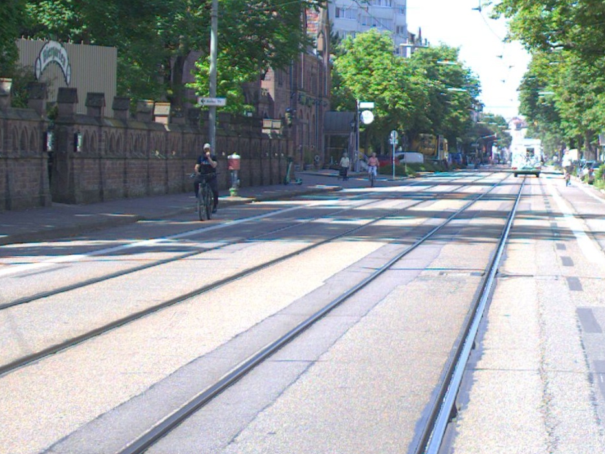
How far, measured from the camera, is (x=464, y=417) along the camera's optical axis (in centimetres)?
1237

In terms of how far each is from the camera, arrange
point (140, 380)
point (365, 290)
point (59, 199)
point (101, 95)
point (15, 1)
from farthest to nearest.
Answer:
point (101, 95), point (15, 1), point (59, 199), point (365, 290), point (140, 380)

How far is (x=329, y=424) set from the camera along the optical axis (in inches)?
468

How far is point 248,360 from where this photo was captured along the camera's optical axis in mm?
15382

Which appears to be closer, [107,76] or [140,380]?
[140,380]

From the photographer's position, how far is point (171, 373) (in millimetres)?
14355

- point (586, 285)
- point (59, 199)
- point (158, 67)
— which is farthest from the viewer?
point (158, 67)

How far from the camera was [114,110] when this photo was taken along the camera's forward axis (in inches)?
2321

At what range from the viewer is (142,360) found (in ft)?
50.0

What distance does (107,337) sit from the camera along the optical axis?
16903 millimetres

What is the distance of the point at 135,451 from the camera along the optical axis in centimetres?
1093

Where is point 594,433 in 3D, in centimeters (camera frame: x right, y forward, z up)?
(155, 1176, -109)

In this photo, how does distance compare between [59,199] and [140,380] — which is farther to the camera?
[59,199]

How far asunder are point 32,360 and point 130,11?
2244 inches

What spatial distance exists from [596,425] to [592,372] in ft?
9.18

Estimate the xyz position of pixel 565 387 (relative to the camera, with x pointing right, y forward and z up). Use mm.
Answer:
(1661, 14004, -1007)

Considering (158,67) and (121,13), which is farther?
(158,67)

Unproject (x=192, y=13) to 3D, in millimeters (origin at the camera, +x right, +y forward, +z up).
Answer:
(-3535, 71156, 6777)

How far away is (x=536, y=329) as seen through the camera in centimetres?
1848

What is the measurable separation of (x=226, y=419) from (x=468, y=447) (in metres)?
1.53

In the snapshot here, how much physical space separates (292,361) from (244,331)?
7.84 feet

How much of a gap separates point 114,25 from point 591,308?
51.5 metres

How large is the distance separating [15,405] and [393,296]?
31.8ft
